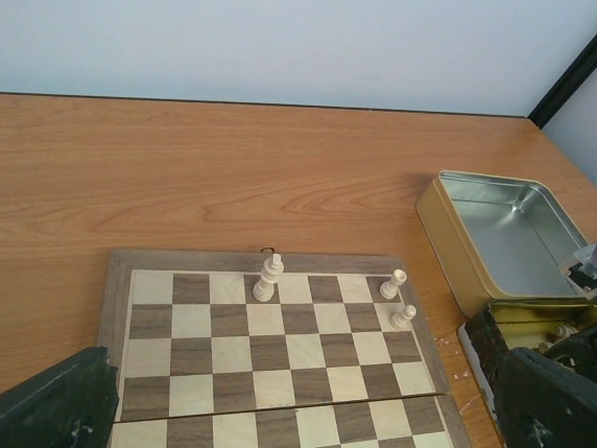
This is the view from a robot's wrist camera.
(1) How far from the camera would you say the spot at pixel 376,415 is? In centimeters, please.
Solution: around 31.8 cm
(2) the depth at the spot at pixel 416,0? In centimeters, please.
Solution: around 57.9 cm
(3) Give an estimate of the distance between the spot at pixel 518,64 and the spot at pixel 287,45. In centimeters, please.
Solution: around 45.3 cm
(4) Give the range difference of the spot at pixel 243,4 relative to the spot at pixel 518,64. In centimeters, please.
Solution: around -23.1 cm
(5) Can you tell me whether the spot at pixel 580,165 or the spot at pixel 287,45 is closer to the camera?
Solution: the spot at pixel 287,45
